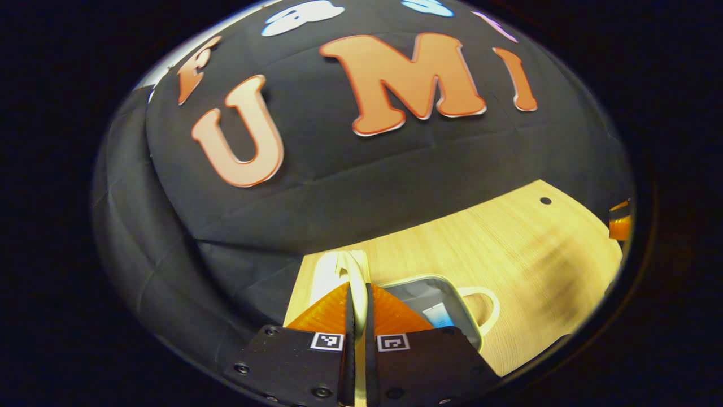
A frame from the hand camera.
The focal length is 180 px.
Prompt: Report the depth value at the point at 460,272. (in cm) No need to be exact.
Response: The point at 460,272 lies at roughly 43 cm from the camera.

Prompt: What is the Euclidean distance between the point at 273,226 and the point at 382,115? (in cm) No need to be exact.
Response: Measured point to point, the point at 273,226 and the point at 382,115 are 52 cm apart.

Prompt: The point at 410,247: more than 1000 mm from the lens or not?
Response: No.

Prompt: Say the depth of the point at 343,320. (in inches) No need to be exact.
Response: The point at 343,320 lies at roughly 3 in from the camera.

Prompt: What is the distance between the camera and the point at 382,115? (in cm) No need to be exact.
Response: The depth of the point at 382,115 is 37 cm.

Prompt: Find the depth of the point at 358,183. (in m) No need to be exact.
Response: Measured from the camera, the point at 358,183 is 0.50 m away.

